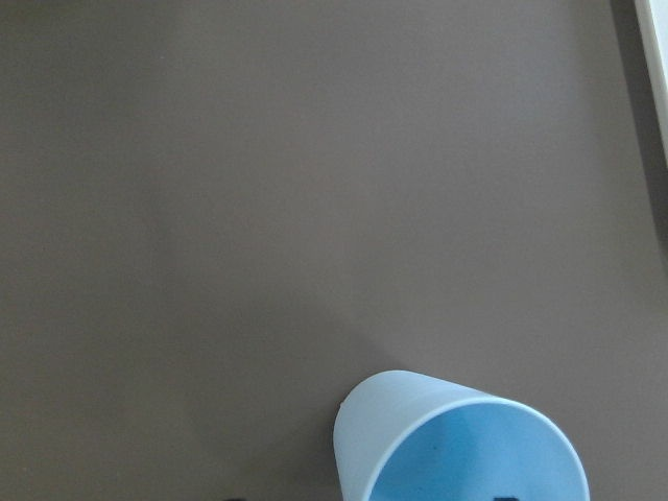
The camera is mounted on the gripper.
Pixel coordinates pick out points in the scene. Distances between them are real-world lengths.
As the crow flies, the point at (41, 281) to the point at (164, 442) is 8.4 cm.
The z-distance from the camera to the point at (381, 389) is 20.3 cm.
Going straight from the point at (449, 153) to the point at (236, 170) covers 10.2 cm.
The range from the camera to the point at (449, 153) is 23.5 cm.
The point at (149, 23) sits 20.8 cm from the camera.
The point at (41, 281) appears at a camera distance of 19.7 cm.
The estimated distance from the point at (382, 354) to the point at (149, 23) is 17.9 cm.
